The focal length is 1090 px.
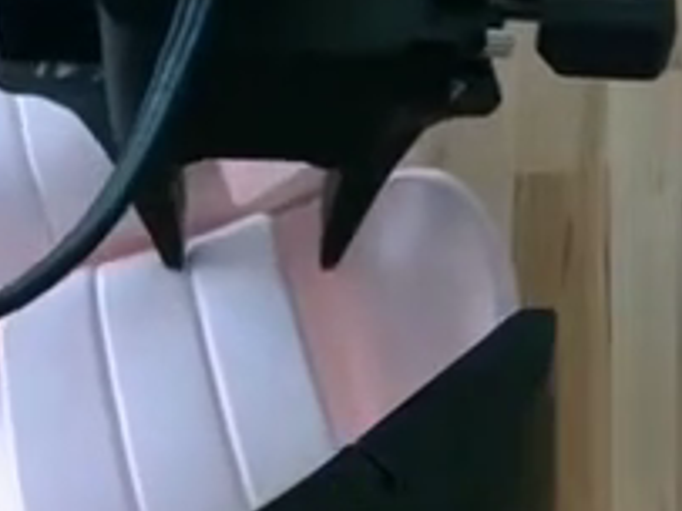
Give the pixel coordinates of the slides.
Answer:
(41, 317)

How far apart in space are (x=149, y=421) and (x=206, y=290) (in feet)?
0.113

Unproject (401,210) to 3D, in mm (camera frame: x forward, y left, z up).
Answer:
(311, -18, 13)

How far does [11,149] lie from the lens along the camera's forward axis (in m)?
0.313

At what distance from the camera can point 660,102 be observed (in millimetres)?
483

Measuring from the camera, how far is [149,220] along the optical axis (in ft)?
0.937

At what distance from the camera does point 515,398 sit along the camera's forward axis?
85 mm

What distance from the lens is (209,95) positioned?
0.655ft

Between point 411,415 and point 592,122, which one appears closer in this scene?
point 411,415

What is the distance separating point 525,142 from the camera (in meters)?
0.499

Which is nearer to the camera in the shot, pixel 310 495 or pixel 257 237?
pixel 310 495

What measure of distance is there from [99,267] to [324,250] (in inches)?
2.18

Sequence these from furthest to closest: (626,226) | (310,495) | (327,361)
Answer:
(626,226) > (327,361) > (310,495)

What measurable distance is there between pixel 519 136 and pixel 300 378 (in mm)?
257

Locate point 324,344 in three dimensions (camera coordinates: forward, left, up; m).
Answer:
(0.285, 0.003, -0.022)

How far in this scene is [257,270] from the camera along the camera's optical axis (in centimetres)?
29.0

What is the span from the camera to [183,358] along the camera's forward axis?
11.07 inches

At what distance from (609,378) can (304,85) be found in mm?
289
